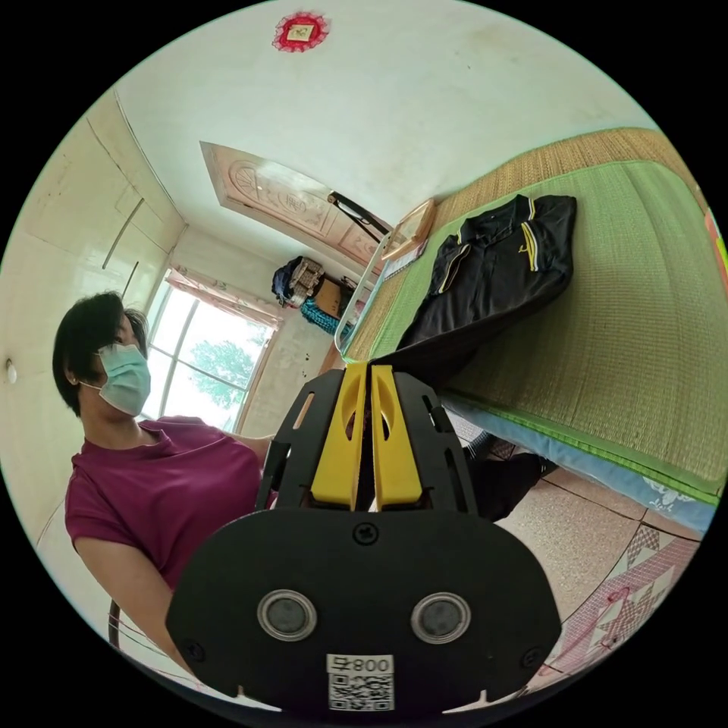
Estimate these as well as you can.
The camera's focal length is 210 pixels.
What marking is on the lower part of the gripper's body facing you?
It has a white label with a black QR code and the number 008 printed upside down.
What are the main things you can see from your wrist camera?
A person, a bed with a woven mat, a black garment, a window and the gripper
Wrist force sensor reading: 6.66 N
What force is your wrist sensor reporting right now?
6.66 N
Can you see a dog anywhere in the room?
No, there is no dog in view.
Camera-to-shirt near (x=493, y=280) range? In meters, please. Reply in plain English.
The camera is 0.49 meters from the shirt near (x=493, y=280).
